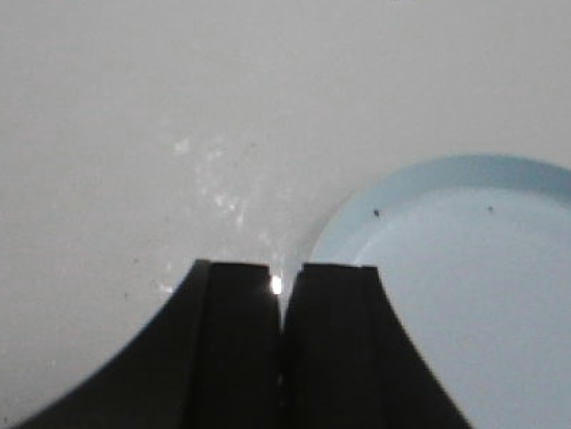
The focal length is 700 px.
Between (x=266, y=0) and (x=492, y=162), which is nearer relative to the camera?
(x=492, y=162)

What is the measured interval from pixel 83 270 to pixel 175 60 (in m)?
0.17

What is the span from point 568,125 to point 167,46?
0.860 ft

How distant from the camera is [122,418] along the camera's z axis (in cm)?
7.6

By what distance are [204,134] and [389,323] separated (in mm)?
334

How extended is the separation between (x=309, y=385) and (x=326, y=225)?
292 millimetres

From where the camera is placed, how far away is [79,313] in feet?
1.16

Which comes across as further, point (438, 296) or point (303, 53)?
point (303, 53)

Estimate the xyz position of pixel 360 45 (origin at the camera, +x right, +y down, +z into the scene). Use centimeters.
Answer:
(5.0, -11.3, 46.2)

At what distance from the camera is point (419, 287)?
35.0 cm

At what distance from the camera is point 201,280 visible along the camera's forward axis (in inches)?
4.27

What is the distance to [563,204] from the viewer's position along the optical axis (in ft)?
1.23

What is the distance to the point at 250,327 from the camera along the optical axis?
3.83 inches

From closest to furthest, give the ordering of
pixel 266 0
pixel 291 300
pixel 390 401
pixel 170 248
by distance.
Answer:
pixel 390 401, pixel 291 300, pixel 170 248, pixel 266 0

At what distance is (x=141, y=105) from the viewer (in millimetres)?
441

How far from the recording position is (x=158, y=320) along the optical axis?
0.10 metres

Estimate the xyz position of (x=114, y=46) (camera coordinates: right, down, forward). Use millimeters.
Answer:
(-118, -116, 478)

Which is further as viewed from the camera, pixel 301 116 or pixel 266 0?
pixel 266 0

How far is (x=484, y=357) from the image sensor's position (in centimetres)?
32.6

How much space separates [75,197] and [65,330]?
0.08 m

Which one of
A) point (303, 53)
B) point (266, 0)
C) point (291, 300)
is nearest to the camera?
point (291, 300)

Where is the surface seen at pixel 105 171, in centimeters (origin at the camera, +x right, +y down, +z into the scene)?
(-10.5, -2.5, 40.9)

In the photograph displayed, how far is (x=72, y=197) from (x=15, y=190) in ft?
0.12
